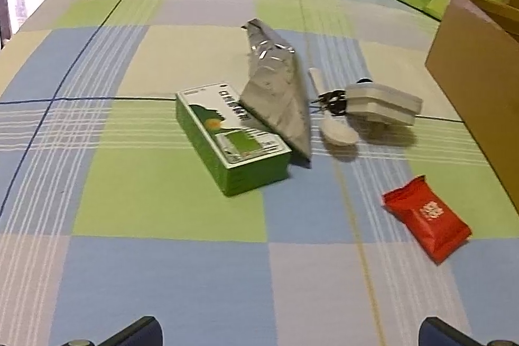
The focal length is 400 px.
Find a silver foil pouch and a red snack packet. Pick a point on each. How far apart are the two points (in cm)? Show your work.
Silver foil pouch: pixel (277, 90), depth ~ 32.1 cm
Red snack packet: pixel (427, 218), depth ~ 30.2 cm
Difference across the image ~ 16.2 cm
Depth difference = 32.1 - 30.2 = 1.9 cm
Straight-line distance = sqrt(difference across the image**2 + depth difference**2) = sqrt(16.2**2 + 1.9**2) = 16.3 cm
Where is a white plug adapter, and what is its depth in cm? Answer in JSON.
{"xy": [384, 102], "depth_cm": 34.0}
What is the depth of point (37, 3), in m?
1.190
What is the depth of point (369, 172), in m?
0.349
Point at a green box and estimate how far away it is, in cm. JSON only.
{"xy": [232, 136], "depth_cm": 30.3}
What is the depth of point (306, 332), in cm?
24.6
